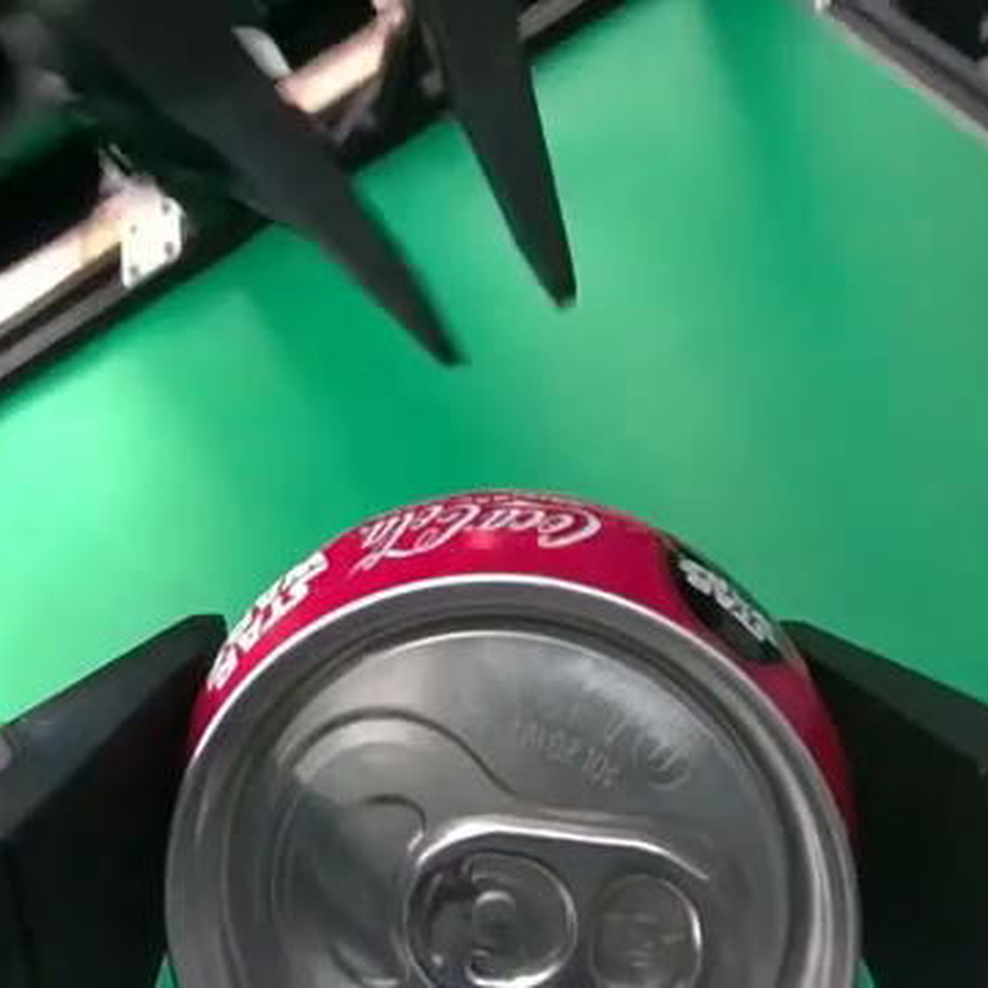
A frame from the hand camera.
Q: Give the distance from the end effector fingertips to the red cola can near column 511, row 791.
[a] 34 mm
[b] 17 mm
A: a
